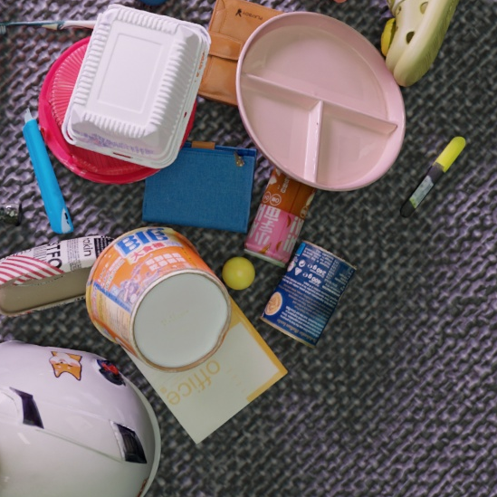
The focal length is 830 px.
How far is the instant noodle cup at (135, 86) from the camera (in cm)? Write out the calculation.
Edge pixels: (156, 13), (114, 157)
Real size parallel to the image plane: about 16.7 cm
Size in pixels = sqrt((156 - 114)^2 + (157 - 13)^2) = 150 px
Depth = focal length * real size / size in pixels = 830 * 16.7 / 150 = 92.4 cm
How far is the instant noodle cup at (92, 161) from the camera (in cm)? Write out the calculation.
Edge pixels: (67, 48), (137, 181)
Real size parallel to the image plane: about 17.9 cm
Size in pixels = sqrt((137 - 67)^2 + (181 - 48)^2) = 150 px
Depth = focal length * real size / size in pixels = 830 * 17.9 / 150 = 99.0 cm
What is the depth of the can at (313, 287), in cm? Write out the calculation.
Edge pixels: (329, 251), (284, 333)
Real size parallel to the image plane: about 11.3 cm
Size in pixels = sqrt((329 - 284)^2 + (333 - 251)^2) = 94 px
Depth = focal length * real size / size in pixels = 830 * 11.3 / 94 = 99.8 cm
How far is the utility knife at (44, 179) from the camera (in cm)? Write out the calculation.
Edge pixels: (24, 111), (64, 234)
Real size parallel to the image plane: about 15.7 cm
Size in pixels = sqrt((64 - 24)^2 + (234 - 111)^2) = 129 px
Depth = focal length * real size / size in pixels = 830 * 15.7 / 129 = 101.0 cm
